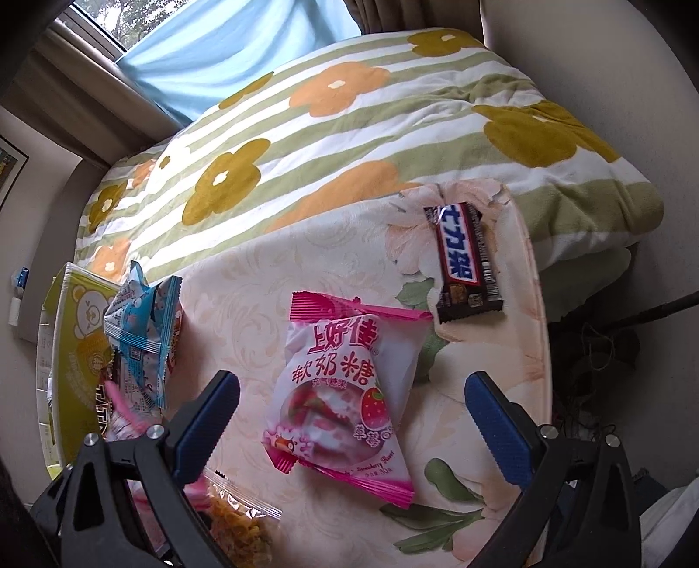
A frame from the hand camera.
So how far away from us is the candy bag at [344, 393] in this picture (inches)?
5

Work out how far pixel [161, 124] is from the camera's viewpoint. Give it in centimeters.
95

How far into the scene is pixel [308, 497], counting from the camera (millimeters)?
145

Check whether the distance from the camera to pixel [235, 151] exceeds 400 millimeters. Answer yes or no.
Yes

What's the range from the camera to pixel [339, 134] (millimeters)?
498

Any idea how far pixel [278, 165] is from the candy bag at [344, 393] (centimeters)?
55

